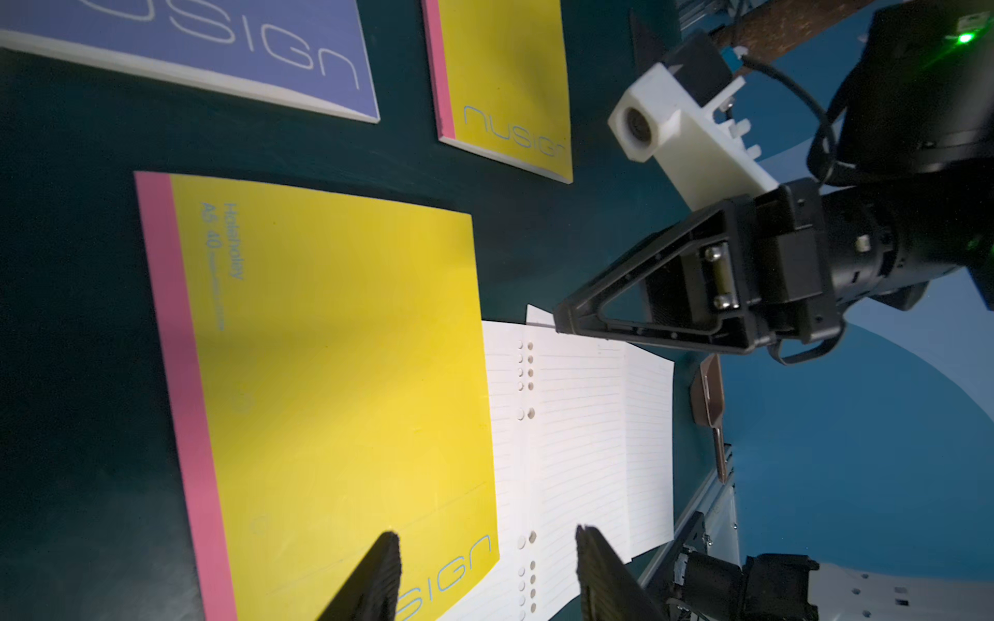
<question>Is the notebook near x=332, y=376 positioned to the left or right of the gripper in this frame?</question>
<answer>left</answer>
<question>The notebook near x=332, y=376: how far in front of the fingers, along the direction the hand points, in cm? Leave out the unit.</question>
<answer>7.4</answer>
